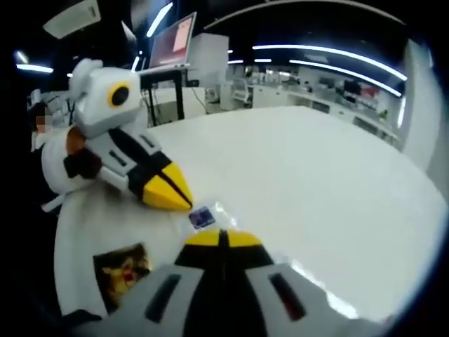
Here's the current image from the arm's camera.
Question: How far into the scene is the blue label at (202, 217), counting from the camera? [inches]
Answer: 5.6 in.

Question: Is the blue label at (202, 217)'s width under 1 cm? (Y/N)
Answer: N.

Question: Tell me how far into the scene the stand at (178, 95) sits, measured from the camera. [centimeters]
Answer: 64.7 cm.

